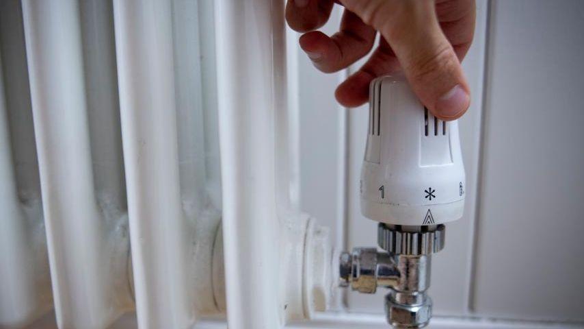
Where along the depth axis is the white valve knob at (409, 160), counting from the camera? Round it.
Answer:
Estimated at 29 cm.
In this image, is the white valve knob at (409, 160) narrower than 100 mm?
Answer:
Yes
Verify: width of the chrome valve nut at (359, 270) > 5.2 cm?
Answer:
No
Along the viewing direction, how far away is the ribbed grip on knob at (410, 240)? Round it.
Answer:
Somewhere near 31 cm.
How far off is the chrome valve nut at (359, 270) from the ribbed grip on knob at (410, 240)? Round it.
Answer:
About 4 cm, straight-line.
